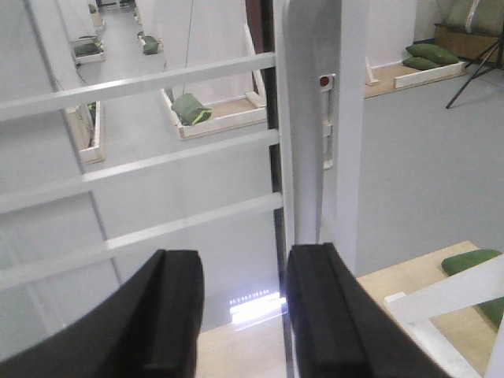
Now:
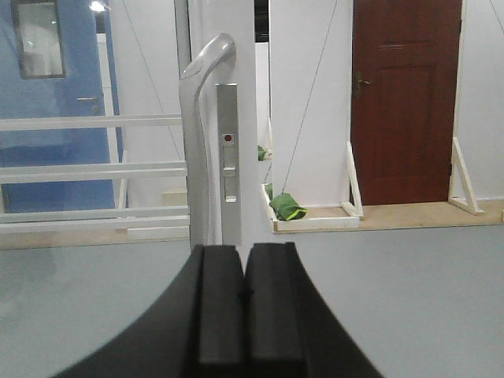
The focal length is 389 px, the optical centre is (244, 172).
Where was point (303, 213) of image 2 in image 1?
[209, 114]
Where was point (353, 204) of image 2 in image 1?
[257, 93]
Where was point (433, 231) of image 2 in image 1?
hidden
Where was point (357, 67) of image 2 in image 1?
out of view
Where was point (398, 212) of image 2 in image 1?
hidden
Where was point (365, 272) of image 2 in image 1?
hidden
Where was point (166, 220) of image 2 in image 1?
out of view
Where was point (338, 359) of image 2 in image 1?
on the gripper
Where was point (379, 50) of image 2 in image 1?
out of view
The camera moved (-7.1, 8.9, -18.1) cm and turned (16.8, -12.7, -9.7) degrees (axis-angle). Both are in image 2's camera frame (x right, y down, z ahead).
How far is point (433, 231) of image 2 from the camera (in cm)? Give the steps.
In image 1: hidden, so can't triangulate
Estimated depth: about 260.8 cm
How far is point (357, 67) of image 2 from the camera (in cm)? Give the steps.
In image 1: out of view, so can't triangulate
Estimated depth: about 271.8 cm
